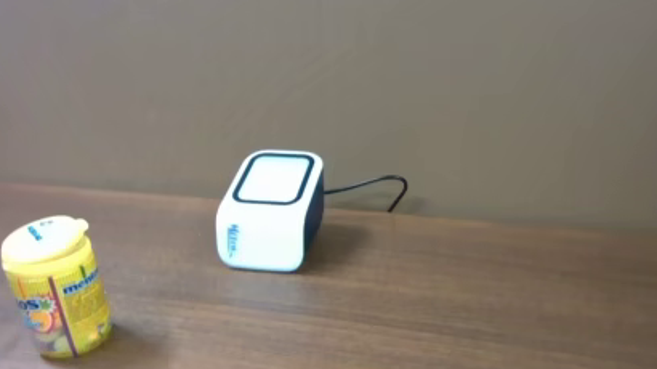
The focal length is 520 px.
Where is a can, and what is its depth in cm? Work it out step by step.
Position in the image: (48, 259)
Opposite edges: (38, 220), (74, 356)
Span in the image = √((74 − 38)² + (356 − 220)²) = 141 px
Actual span ≈ 10.7 cm
Distance from the camera = focal length × actual span ÷ span in the image = 520 × 10.7 ÷ 141 = 39.5 cm
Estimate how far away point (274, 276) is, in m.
0.51
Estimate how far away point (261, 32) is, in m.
0.61
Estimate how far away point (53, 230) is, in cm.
37.8
